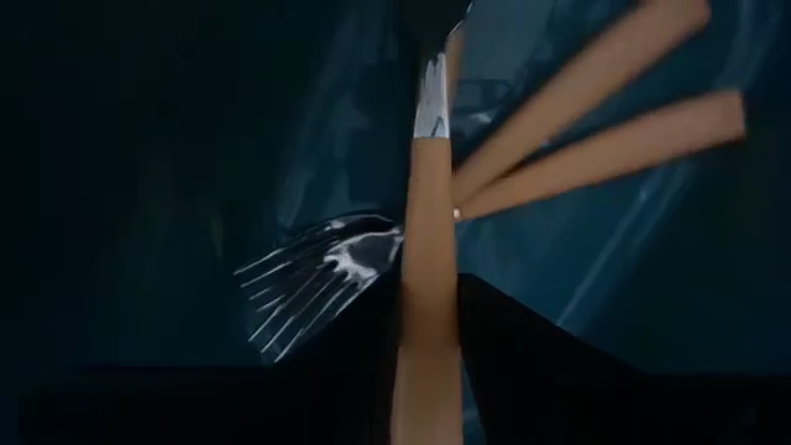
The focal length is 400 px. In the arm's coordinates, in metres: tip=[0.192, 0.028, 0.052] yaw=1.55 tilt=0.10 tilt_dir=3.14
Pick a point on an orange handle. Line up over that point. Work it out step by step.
Orange handle: pixel (424, 247)
Spot straight below the gripper: (435, 296)
Error right in the image ~ -0.003 m
Error up in the image ~ 0.015 m
Image right, in the arm's axes = (cos(yaw), sin(yaw)) = (cos(1.55), sin(1.55)) = (0.021, 1.000)
Image up, in the arm's axes = (-sin(yaw), cos(yaw)) = (-1.000, 0.021)
Move = error right * image right + error up * image up = -0.003 * (0.021, 1.000) + 0.015 * (-1.000, 0.021) = (-0.015, -0.003) m
New position = tip + move = (0.192, 0.028) + (-0.015, -0.003) = (0.177, 0.025) m
Length of the move = sqrt((-0.015)**2 + (-0.003)**2) = 0.015 m
Lined up before moving (within 0.02 m)? 0.015 < 0.02, so yes
